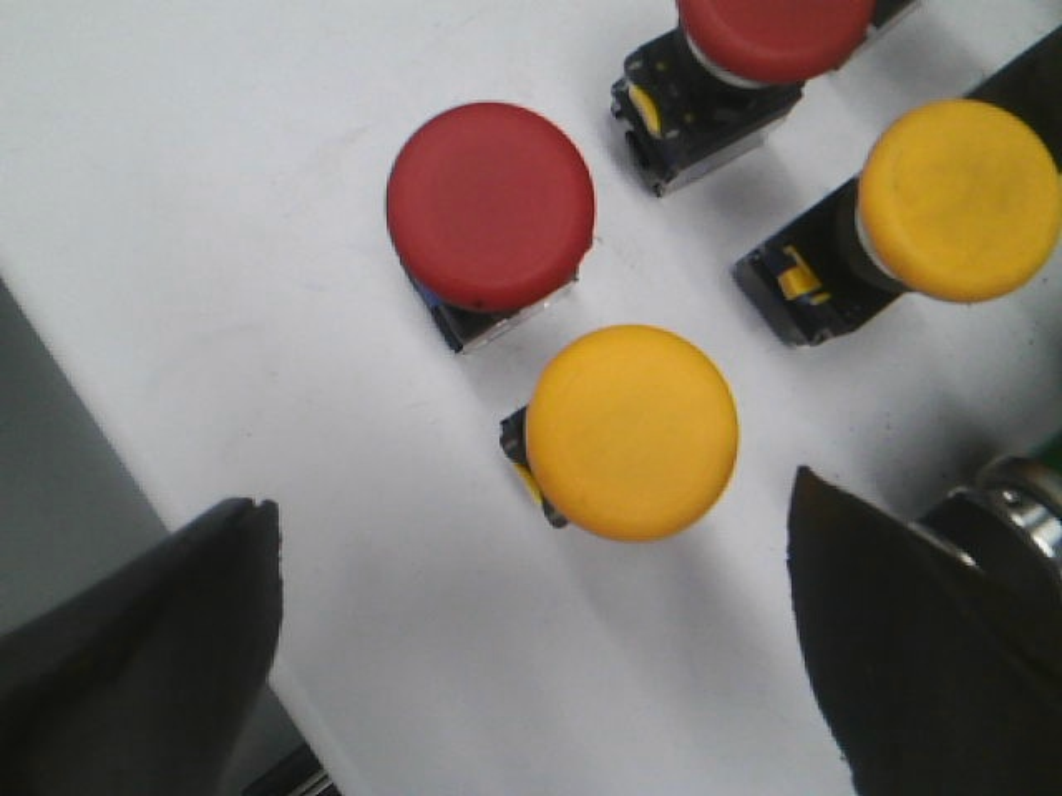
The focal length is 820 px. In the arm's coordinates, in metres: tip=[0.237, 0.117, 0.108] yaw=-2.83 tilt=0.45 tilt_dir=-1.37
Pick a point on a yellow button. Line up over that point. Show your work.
Yellow button: pixel (633, 415)
Where the gripper would land: (498, 522)
Offset right in the image ~ 0.019 m
Offset up in the image ~ 0.027 m
Image right, in the arm's axes = (cos(yaw), sin(yaw)) = (cos(-2.83), sin(-2.83)) = (-0.952, -0.307)
Image up, in the arm's axes = (-sin(yaw), cos(yaw)) = (0.307, -0.952)
Move = offset right * image right + offset up * image up = 0.019 * (-0.952, -0.307) + 0.027 * (0.307, -0.952) = (-0.010, -0.032) m
New position = tip + move = (0.237, 0.117) + (-0.010, -0.032) = (0.227, 0.085) m
Distance to move = sqrt((-0.010)**2 + (-0.032)**2) = 0.034 m
Lined up before the move (within 0.02 m)? 0.034 >= 0.02, so no
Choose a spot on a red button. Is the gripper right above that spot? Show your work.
Red button: pixel (488, 189)
Where the gripper would land: (498, 522)
Offset right in the image ~ -0.008 m
Offset up in the image ~ 0.068 m
Image right, in the arm's axes = (cos(yaw), sin(yaw)) = (cos(-2.83), sin(-2.83)) = (-0.952, -0.307)
Image up, in the arm's axes = (-sin(yaw), cos(yaw)) = (0.307, -0.952)
Move = offset right * image right + offset up * image up = -0.008 * (-0.952, -0.307) + 0.068 * (0.307, -0.952) = (0.028, -0.062) m
New position = tip + move = (0.237, 0.117) + (0.028, -0.062) = (0.265, 0.055) m
Distance to move = sqrt(0.028**2 + (-0.062)**2) = 0.068 m
Lined up (within 0.02 m)? 0.068 >= 0.02, so no
